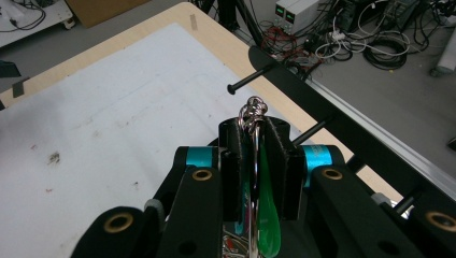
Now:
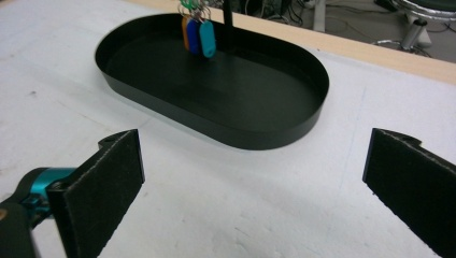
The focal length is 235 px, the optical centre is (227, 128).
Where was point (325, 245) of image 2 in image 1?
out of view
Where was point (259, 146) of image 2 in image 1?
out of view
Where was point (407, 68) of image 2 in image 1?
out of view
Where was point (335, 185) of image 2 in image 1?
out of view
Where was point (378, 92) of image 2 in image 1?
out of view
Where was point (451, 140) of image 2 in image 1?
out of view
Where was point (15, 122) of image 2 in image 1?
hidden
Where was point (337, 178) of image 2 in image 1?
out of view
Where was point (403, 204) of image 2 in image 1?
on the gripper
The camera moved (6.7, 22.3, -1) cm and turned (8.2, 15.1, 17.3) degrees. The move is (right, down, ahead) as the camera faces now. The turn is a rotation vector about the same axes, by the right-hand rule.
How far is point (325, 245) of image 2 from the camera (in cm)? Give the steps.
In image 1: out of view, so can't triangulate
Depth by eye: about 17.7 cm
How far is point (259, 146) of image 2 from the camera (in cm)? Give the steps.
In image 1: out of view, so can't triangulate
Depth by eye: about 22.7 cm
